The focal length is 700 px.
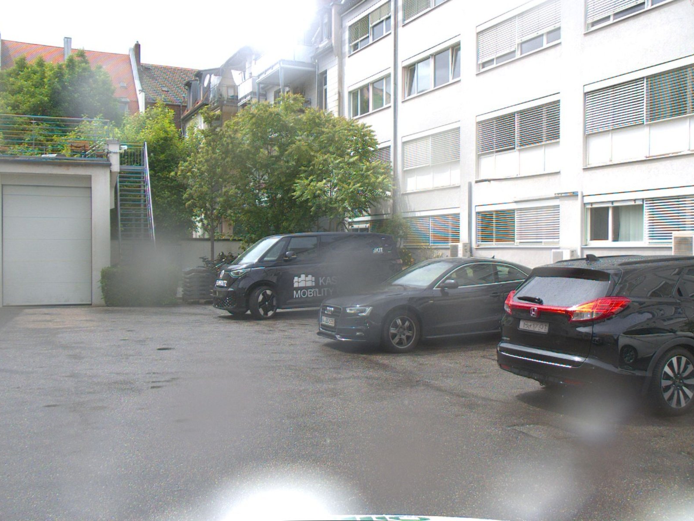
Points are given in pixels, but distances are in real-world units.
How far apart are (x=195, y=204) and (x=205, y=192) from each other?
84cm

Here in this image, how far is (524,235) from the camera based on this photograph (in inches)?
916

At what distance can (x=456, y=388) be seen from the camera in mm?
8010

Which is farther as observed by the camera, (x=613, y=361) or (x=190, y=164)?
(x=190, y=164)

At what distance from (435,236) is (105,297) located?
14.0 metres

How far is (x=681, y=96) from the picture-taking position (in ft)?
58.4

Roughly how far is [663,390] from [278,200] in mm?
23340

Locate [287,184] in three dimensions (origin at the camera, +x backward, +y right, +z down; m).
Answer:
(-28.18, -2.39, -2.90)

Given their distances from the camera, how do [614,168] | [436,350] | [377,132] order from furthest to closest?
[377,132], [614,168], [436,350]

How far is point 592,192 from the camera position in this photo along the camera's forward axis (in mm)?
20367

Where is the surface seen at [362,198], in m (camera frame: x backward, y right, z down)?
(-31.76, 0.71, -2.70)

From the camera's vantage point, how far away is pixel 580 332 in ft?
21.6

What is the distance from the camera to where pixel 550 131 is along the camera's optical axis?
865 inches

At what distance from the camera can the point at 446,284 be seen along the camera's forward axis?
11058 millimetres

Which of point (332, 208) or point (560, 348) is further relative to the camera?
point (332, 208)

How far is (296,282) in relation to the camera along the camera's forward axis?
16105 mm

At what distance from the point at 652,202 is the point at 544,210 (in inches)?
159

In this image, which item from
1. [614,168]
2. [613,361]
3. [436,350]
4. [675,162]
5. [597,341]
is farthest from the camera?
[614,168]

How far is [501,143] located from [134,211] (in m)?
16.4

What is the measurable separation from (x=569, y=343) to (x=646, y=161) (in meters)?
13.8

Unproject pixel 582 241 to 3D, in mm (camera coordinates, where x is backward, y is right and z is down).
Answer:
(-20452, 6840, -527)

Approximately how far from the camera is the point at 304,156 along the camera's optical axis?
27.9 metres

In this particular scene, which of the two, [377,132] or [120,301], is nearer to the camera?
[120,301]
